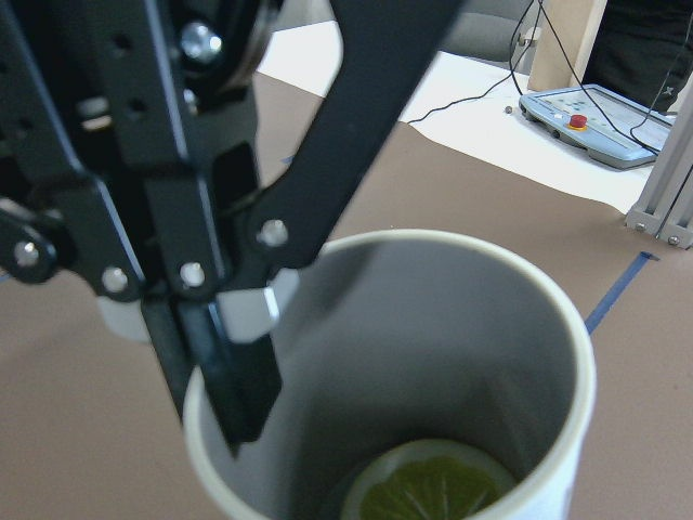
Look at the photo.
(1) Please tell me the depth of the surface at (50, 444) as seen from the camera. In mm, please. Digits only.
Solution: 320
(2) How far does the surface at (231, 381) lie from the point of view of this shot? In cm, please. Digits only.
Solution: 11.9
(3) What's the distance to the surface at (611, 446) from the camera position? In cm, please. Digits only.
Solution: 33.6
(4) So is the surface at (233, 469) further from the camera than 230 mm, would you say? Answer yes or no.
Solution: No.
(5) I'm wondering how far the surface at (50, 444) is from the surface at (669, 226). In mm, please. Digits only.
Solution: 571
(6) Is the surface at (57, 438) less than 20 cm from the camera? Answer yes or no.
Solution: No.
